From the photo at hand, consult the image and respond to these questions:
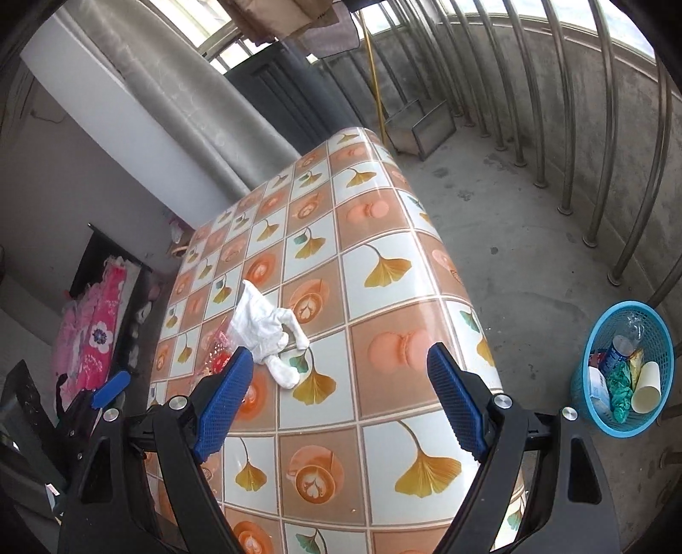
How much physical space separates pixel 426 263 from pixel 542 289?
56.0 cm

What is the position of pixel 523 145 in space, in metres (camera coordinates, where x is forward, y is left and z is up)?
(0.714, -0.705, 0.519)

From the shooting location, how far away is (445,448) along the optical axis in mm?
155

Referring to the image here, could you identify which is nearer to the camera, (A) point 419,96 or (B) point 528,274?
(B) point 528,274

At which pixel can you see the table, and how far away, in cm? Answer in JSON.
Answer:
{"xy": [384, 239], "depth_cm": 29.9}

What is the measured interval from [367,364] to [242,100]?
0.923 metres

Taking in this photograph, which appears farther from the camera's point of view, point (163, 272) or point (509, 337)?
point (163, 272)

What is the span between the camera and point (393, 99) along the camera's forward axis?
126.0cm

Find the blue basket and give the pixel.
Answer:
(618, 431)

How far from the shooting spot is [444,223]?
2.816 feet

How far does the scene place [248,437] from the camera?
249mm

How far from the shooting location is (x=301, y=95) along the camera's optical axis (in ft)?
2.495

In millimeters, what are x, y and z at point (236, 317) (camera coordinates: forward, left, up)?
(359, 148, -51)

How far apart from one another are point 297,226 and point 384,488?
1.246 ft

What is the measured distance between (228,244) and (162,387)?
1.085 feet

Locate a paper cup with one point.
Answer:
[646, 388]

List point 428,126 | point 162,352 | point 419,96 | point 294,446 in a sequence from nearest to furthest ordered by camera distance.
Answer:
1. point 294,446
2. point 162,352
3. point 428,126
4. point 419,96

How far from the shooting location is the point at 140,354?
1.677 meters

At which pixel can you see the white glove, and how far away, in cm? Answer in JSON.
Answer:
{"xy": [264, 330], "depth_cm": 30.1}

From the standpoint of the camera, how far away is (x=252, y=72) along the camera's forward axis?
65.6cm

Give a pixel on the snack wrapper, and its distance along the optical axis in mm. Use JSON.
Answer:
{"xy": [215, 352], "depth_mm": 353}

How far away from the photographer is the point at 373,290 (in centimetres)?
26.6
